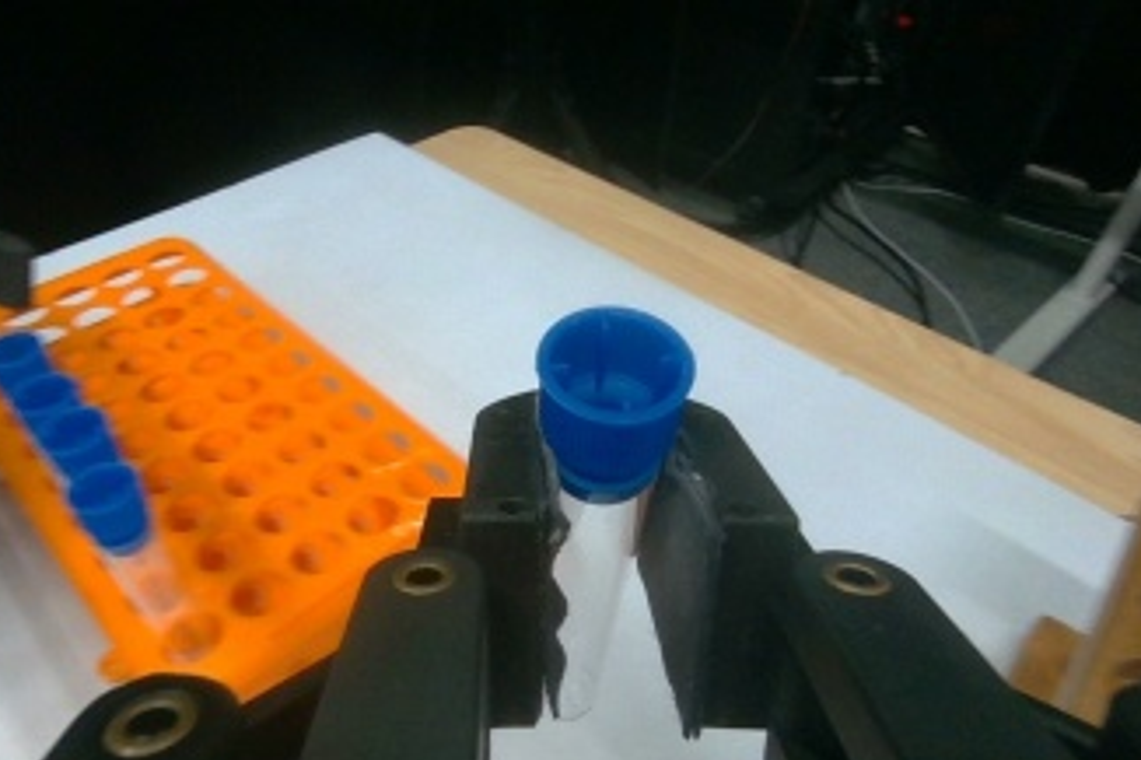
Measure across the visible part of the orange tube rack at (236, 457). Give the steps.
Physical span ≈ 12.1 cm
Opposite edges: (46, 537), (350, 372)
Apparent span = √((350 - 46)² + (537 - 372)²) = 346 px
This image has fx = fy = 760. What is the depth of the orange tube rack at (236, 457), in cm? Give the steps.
Distance from the camera = focal length · physical span / apparent span = 760 · 12.1 / 346 = 26.6 cm
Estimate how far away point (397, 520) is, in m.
0.260
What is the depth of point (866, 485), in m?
0.332
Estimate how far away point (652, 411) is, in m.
0.067
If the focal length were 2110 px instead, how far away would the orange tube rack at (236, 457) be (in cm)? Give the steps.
Distance from the camera = focal length · physical span / apparent span = 2110 · 12.1 / 346 = 73.8 cm
